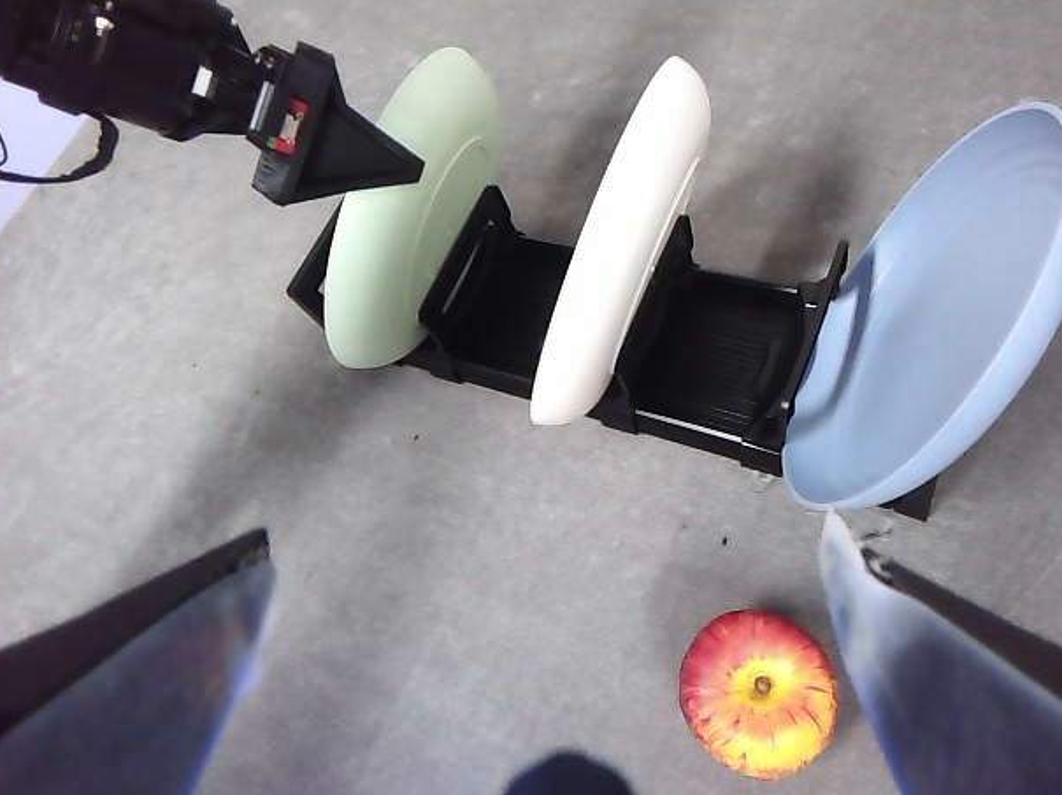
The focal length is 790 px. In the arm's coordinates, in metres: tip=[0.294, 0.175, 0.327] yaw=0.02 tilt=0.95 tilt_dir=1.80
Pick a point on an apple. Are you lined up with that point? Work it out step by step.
Apple: at (759, 692)
Spot straight below the gripper: (721, 773)
Gap right in the picture ≈ 0.023 m
Gap up in the picture ≈ 0.025 m
Picture right, in the arm's axes = (cos(yaw), sin(yaw)) = (cos(0.02), sin(0.02)) = (1.000, 0.020)
Picture up, in the arm's axes = (-sin(yaw), cos(yaw)) = (-0.020, 1.000)
Move = gap right × picture right + gap up × picture up = 0.023 × (1.000, 0.020) + 0.025 × (-0.020, 1.000) = (0.022, 0.025) m
New position = tip + move = (0.294, 0.175) + (0.022, 0.025) = (0.316, 0.200) m
Distance to move = √(0.022² + 0.025²) = 0.033 m
Lined up (within 0.02 m)? 0.033 ≥ 0.02, so no
